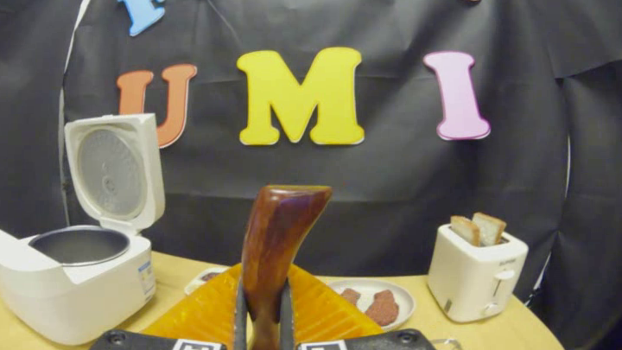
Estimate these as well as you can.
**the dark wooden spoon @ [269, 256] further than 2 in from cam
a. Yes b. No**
a

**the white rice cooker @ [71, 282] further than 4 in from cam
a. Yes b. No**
a

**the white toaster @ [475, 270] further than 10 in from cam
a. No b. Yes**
b

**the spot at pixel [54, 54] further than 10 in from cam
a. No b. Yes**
b

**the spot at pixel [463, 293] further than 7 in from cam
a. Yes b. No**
a

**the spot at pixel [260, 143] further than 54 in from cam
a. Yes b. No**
b

